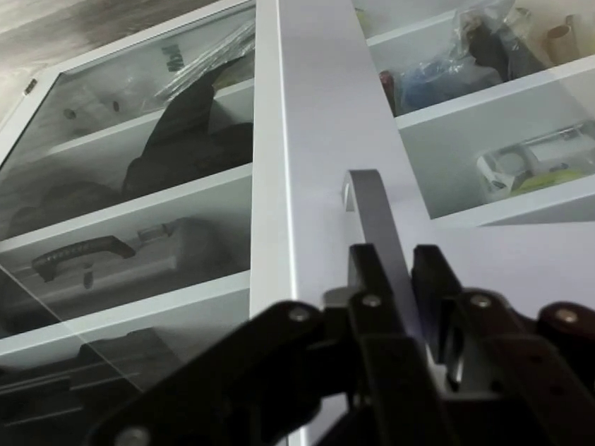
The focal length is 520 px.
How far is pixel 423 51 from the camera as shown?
0.861 metres

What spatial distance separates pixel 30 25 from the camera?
125.2 centimetres

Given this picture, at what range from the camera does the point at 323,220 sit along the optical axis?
0.208 meters

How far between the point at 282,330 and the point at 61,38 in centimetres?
138.0

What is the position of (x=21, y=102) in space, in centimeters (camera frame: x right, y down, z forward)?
(-57.6, -25.1, 109.2)

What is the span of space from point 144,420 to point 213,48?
1.143m

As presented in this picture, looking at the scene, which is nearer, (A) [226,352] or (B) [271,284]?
(A) [226,352]

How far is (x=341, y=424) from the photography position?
90 mm

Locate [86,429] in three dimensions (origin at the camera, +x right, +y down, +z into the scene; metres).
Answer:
(-0.243, 0.238, 0.598)

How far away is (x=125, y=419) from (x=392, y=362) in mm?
48

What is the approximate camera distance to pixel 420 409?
8.2cm

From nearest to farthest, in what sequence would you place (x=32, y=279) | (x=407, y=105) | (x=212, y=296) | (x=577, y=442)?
(x=577, y=442) < (x=212, y=296) < (x=32, y=279) < (x=407, y=105)

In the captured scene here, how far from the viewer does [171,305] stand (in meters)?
0.565

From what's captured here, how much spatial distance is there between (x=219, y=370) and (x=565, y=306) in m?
0.082

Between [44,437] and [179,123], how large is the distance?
53.0cm

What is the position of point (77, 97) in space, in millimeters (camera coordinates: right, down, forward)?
(-495, -284, 1175)

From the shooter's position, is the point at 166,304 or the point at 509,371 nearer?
the point at 509,371

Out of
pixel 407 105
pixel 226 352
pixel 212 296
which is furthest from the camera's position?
pixel 407 105

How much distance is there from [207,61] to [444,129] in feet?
2.055

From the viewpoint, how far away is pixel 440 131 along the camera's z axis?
67.0cm

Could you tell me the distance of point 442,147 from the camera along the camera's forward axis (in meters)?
0.688

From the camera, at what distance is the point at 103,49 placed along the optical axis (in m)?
1.168
